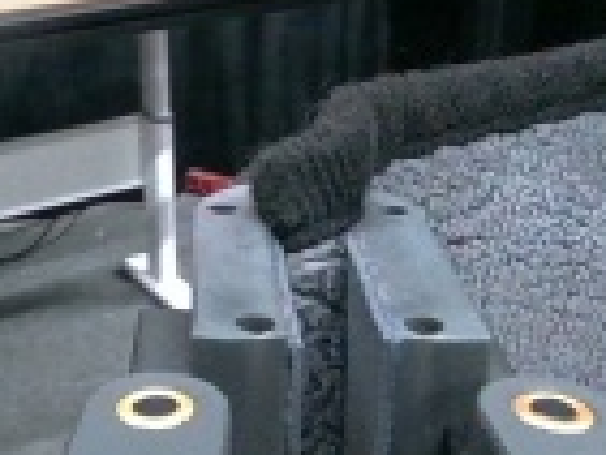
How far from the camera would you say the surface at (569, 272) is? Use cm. It's 12.3 cm away.
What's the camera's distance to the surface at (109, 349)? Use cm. Roughly 176.3 cm.
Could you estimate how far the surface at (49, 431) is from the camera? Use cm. It's 154.1 cm away.
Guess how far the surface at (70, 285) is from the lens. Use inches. About 77.9 in.
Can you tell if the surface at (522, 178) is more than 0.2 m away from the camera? no
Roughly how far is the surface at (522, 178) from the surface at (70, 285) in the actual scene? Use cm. About 193.8 cm apart.
